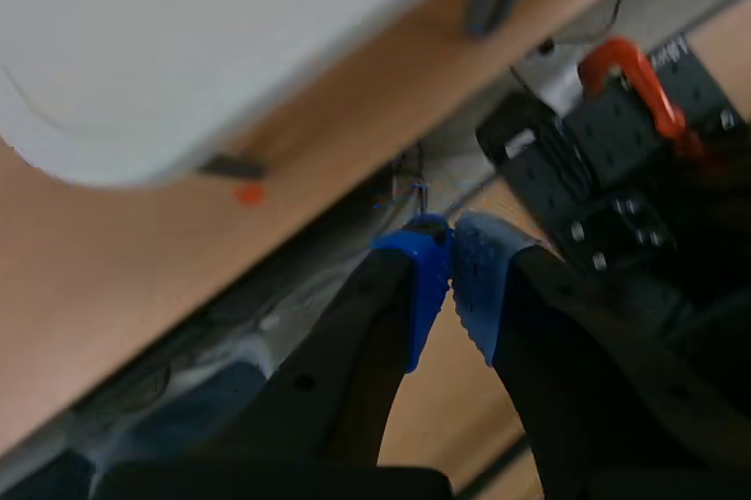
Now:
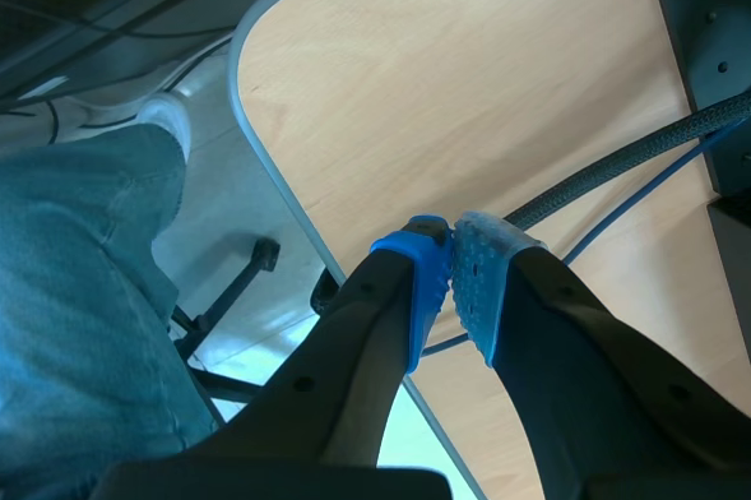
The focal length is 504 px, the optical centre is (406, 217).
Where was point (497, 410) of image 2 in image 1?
out of view
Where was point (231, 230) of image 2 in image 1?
hidden
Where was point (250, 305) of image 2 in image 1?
out of view
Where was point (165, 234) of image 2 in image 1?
hidden
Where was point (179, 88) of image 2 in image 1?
[264, 323]
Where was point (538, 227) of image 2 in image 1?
hidden
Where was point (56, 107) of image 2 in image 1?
[172, 354]
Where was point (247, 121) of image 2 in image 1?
hidden
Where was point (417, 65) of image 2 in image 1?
[434, 342]
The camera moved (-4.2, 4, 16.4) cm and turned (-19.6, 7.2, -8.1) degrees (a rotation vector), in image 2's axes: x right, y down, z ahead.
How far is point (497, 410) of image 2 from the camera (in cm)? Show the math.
In image 1: out of view, so can't triangulate
Depth by eye ≈ 36.7 cm
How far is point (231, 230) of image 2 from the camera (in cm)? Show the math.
In image 1: hidden, so can't triangulate
Depth by eye ≈ 103.9 cm
